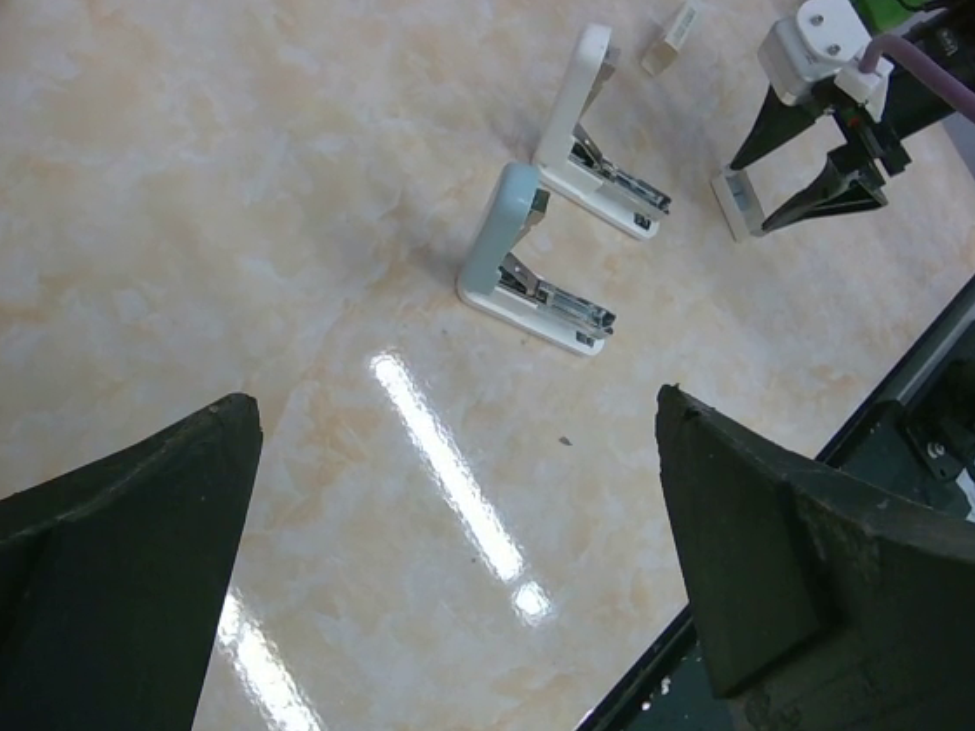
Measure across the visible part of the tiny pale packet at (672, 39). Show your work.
True size ≈ 6.3 cm
Edges: (646, 72), (696, 10)
Apparent size = sqrt((696 - 646)^2 + (72 - 10)^2) = 80 px
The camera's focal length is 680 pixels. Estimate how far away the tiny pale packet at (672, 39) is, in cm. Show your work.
Depth = focal length * true size / apparent size = 680 * 6.3 / 80 = 53.5 cm
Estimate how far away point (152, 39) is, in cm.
36.9
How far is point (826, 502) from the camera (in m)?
0.084
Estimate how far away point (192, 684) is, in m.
0.113
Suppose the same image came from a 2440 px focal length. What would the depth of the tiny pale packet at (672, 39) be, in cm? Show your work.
Depth = focal length * true size / apparent size = 2440 * 6.3 / 80 = 192.2 cm
